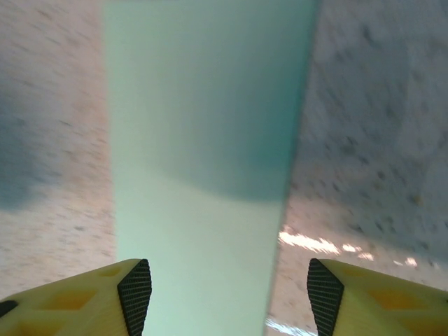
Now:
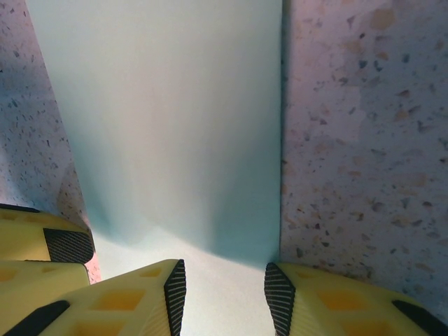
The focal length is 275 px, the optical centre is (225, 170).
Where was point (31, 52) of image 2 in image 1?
[45, 83]
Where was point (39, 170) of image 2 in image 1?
[42, 179]
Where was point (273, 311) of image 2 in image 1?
on the gripper
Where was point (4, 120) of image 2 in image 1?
[10, 137]
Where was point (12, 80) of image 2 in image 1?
[24, 104]
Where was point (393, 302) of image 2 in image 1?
on the gripper
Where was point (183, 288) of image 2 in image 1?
on the gripper
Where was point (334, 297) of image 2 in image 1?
on the gripper
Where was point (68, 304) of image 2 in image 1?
on the gripper
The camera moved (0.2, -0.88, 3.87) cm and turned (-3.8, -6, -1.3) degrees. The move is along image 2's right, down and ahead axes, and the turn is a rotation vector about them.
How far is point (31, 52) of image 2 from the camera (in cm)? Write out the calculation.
Match in image 1: (45, 83)
Lens distortion: small
With the camera's turn undone = (45, 83) rotated by (3.8, 6, 1.3) degrees = (82, 65)
Parallax in x = 82 - 31 = 51 px
Pixels from centre = 82 - 225 = -143 px
Depth = (focal length × move right - pixels from centre × move ahead) / parallax = (275 × 0.2 - (-143) × 3.87) / 51 = (55 - (-553.41)) / 51 = 608.41 / 51 = 11.9 cm
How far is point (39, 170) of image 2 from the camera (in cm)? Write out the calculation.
Match in image 1: (42, 179)
Lens distortion: small
With the camera's turn undone = (42, 179) rotated by (3.8, 6, 1.3) degrees = (81, 157)
Parallax in x = 81 - 39 = 42 px
Pixels from centre = 81 - 225 = -144 px
Depth = (focal length × move right - pixels from centre × move ahead) / parallax = (275 × 0.2 - (-144) × 3.87) / 42 = (55 - (-557.28)) / 42 = 612.28 / 42 = 14.6 cm
